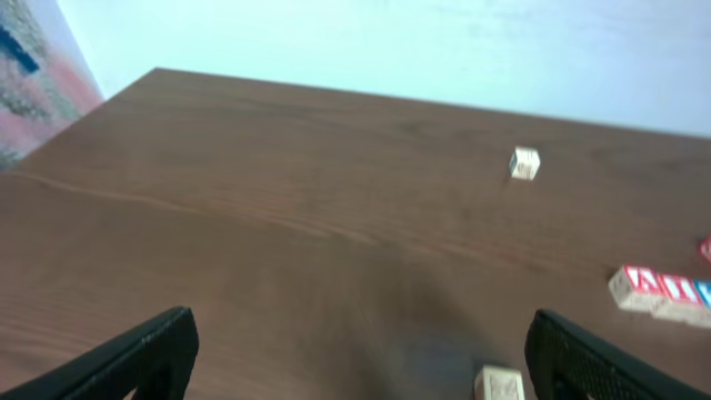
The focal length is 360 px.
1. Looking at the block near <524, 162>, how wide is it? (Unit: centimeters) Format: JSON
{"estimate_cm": 3.8}
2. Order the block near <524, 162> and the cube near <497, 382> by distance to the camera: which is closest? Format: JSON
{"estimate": "cube"}
